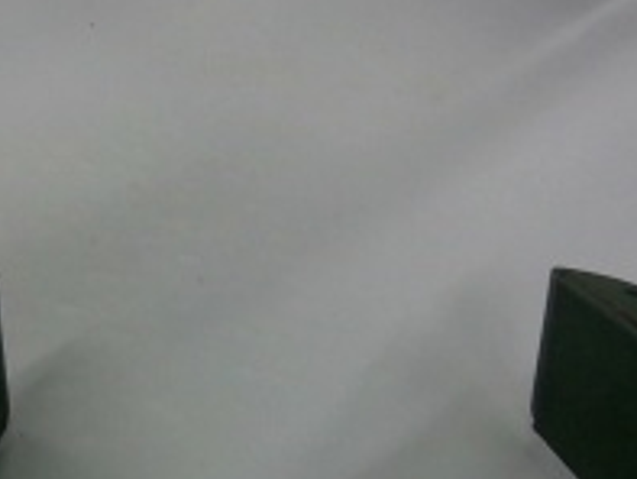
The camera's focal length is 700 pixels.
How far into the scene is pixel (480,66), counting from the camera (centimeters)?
I'd estimate 16.1 cm.

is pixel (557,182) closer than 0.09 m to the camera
Nope.

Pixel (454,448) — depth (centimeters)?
It's 11.1 cm away.

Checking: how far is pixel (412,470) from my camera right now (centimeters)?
Looks like 10.8 cm.

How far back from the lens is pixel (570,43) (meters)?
About 0.170 m.

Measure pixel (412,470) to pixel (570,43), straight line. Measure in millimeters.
My estimate is 109 mm.

